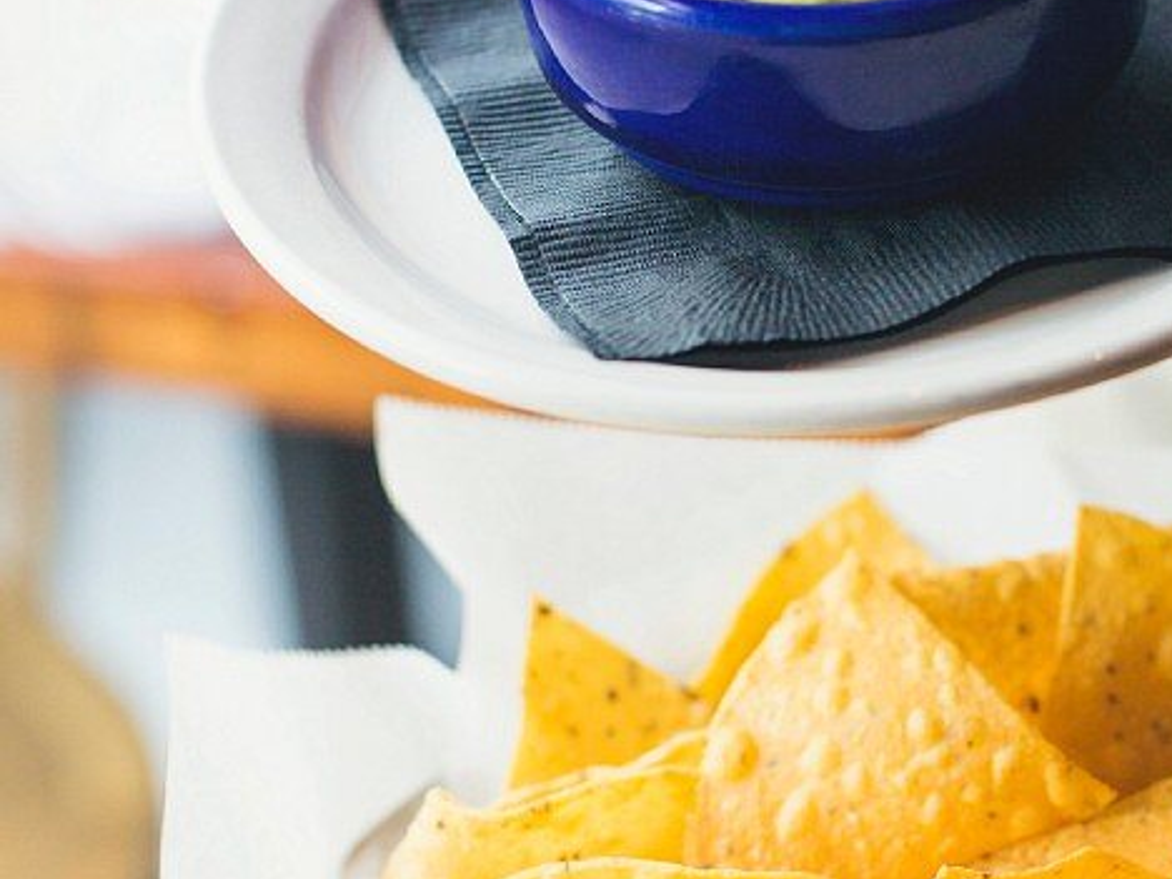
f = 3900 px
[request] How far away does the blue ceramic bowl sit from the point where this was shot, in centimeters?
[reply] Somewhere near 61.9cm.
[request] distance from camera to the white parchment paper, in centimeters?
[reply] The white parchment paper sits about 79.2cm away.
[request] Range to the black napkin, in centimeters?
[reply] Somewhere near 63.0cm.
[request] From the white plate @ (474, 311), how far is the white parchment paper @ (669, 589), in centimeters?
[reply] They're about 17.2cm apart.
[request] How far back from the lens is the white plate @ (474, 311), in centimeters?
[reply] Estimated at 62.8cm.
